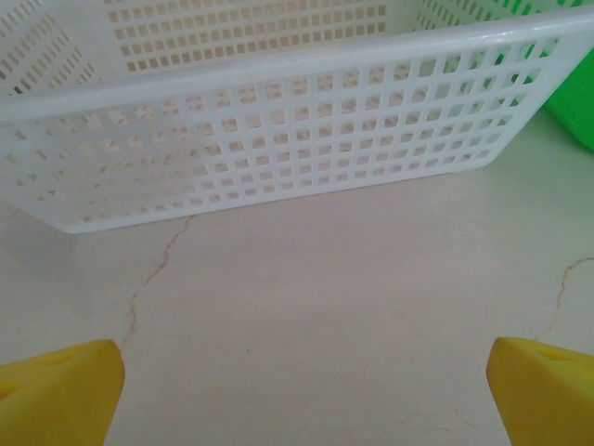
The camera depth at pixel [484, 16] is 23.7 centimetres.
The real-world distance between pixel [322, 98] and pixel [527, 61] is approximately 8.3 centimetres.
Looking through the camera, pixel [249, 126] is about 16.2 centimetres away.
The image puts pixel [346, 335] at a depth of 16.7 centimetres.
